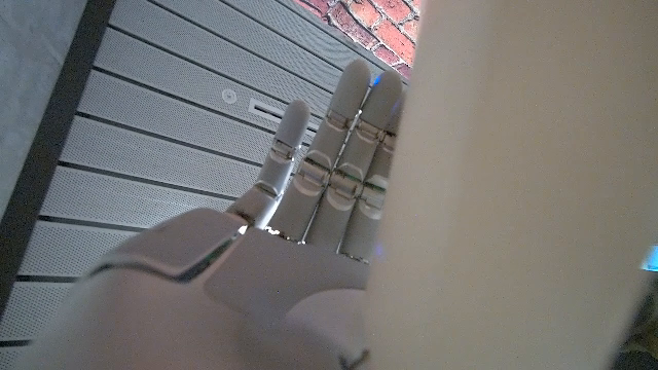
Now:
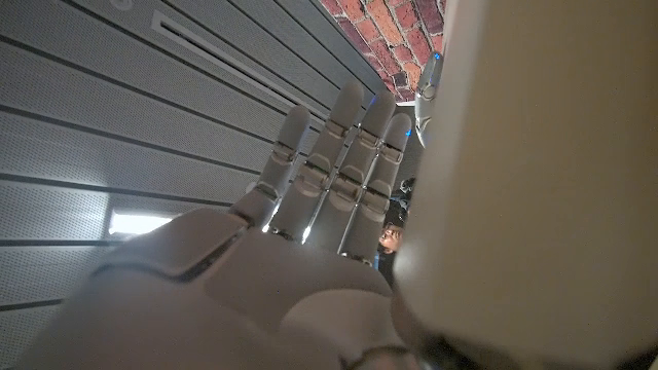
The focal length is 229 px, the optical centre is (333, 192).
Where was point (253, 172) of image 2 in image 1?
hidden
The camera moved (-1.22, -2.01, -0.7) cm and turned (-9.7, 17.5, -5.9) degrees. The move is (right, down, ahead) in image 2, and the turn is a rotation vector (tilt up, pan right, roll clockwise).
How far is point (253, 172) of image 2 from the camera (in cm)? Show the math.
Same point in image 1: hidden, so can't triangulate
Estimated depth ≈ 137.3 cm
